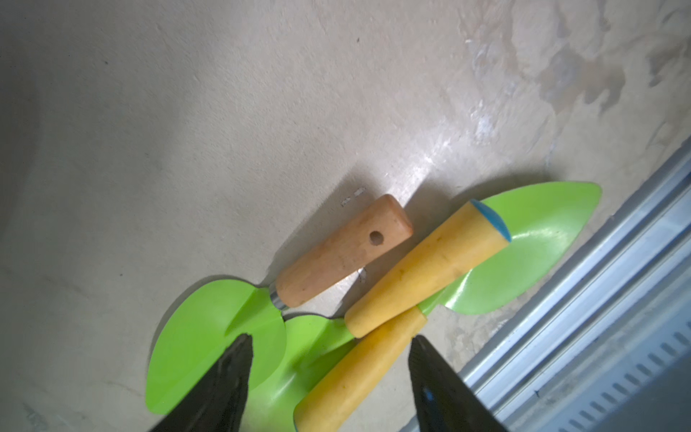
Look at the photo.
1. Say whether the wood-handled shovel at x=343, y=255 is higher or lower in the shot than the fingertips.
higher
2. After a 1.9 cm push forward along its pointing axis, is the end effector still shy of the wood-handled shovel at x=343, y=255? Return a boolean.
true
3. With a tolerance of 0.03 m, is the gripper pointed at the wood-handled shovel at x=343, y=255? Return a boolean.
true
